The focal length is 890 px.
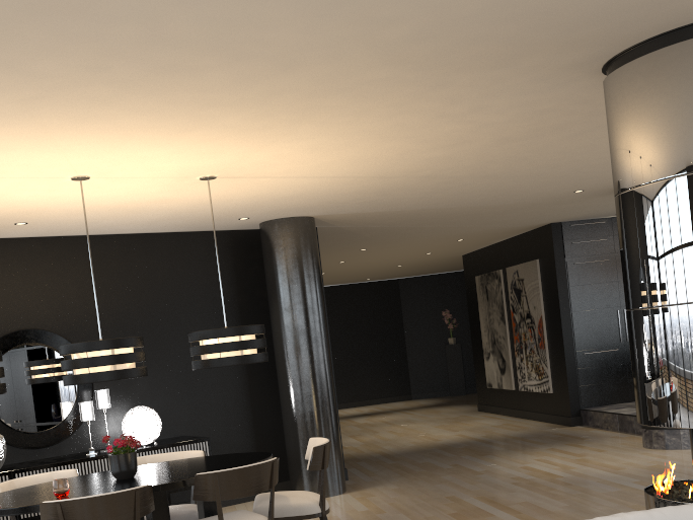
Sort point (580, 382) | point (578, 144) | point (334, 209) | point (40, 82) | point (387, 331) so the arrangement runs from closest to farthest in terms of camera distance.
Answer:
point (40, 82)
point (578, 144)
point (334, 209)
point (580, 382)
point (387, 331)

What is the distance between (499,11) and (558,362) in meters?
9.00

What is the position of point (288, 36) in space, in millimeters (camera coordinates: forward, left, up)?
(3751, 236, 886)

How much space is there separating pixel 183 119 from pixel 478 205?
5234 mm

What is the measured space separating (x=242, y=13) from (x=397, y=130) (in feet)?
7.54

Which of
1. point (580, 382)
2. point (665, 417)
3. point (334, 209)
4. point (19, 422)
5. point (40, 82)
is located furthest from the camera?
point (580, 382)

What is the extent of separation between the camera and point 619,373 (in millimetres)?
12044

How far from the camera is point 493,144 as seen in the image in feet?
21.1

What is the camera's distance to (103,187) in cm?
624

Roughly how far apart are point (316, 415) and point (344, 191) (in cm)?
228

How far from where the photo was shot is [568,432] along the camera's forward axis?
37.2ft

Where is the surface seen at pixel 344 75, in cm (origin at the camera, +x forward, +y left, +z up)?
(437, 1, 86)

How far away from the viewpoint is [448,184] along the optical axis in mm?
7949

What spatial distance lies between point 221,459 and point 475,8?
367 centimetres

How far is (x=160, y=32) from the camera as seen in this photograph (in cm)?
353

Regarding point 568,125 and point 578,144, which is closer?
point 568,125

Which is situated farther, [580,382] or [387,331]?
[387,331]

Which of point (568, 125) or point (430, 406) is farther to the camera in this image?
point (430, 406)

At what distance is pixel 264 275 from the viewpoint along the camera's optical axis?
9.23 meters

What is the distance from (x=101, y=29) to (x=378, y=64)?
134 centimetres

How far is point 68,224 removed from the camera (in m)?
7.60

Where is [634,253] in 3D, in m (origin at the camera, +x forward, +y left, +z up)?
(4.52, -1.43, 0.03)

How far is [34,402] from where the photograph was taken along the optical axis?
7.77 m
